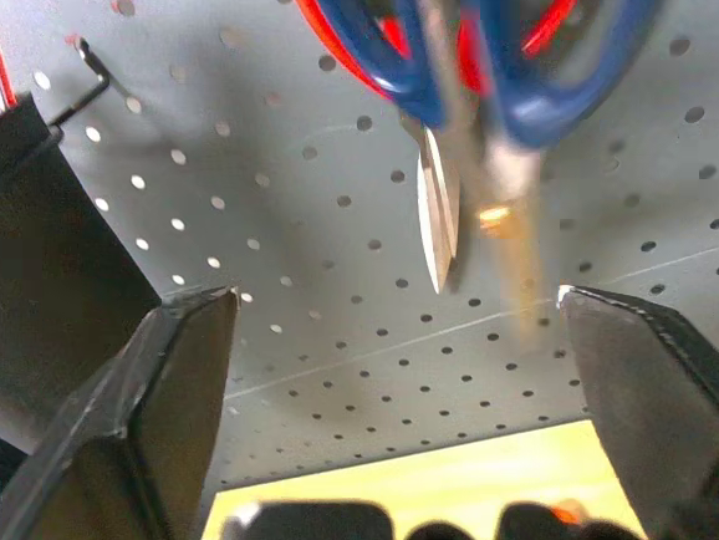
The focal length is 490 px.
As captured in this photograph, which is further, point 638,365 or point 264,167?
point 264,167

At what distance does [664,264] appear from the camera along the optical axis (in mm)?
200

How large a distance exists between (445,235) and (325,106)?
2.62 inches

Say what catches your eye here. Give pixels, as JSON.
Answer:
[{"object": "blue scissors", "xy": [485, 110]}]

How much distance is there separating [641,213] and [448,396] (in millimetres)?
144

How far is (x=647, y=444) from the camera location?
7.6cm

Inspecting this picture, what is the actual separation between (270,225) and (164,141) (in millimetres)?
53

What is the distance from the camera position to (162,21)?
157 mm

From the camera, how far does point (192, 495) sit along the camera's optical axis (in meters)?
0.076

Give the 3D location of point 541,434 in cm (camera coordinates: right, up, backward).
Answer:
(10.1, -9.2, -27.1)

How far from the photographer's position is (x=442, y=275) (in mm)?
205

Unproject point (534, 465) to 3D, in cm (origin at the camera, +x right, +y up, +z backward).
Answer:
(9.4, -10.5, -26.1)

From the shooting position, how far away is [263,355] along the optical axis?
0.887ft

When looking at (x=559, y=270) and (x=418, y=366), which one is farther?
(x=418, y=366)

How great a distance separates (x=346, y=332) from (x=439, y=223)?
0.090 m

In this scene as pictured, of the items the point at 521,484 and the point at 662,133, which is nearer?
the point at 662,133

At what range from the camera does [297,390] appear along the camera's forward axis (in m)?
0.290

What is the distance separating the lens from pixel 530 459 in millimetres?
265
